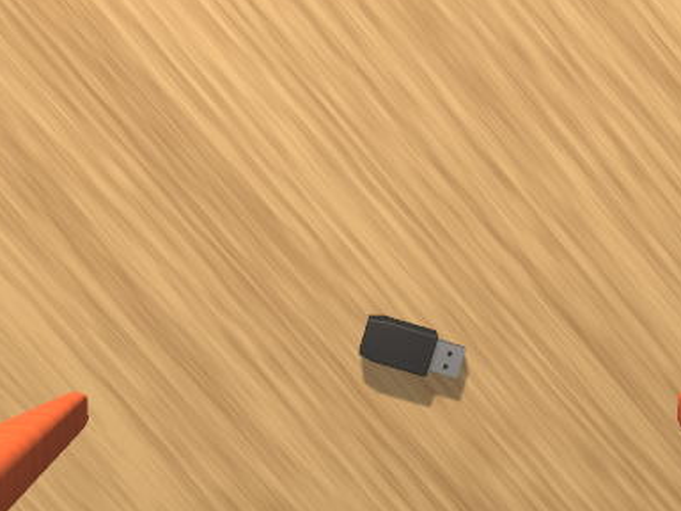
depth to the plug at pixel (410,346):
289 millimeters
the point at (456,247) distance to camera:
291 millimeters
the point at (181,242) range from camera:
296 millimeters
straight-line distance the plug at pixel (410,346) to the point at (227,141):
105 millimeters
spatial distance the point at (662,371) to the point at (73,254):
236 millimeters
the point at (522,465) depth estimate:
306 millimeters
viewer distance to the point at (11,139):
292 millimeters
